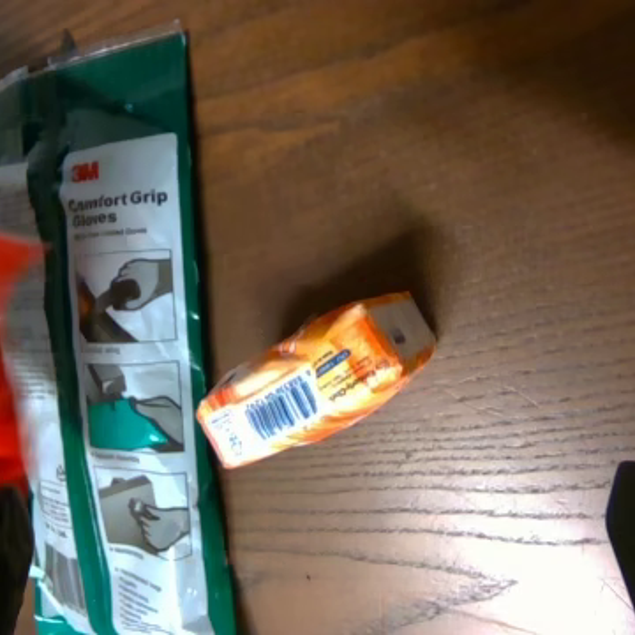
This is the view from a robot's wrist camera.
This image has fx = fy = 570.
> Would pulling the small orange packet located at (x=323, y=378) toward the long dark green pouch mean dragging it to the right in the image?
no
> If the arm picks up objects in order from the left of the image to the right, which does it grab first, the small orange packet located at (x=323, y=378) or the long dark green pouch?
the long dark green pouch
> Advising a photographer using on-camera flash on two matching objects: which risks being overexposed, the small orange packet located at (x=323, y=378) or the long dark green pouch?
the small orange packet
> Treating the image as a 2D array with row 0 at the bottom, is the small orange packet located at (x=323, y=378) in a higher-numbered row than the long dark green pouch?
no
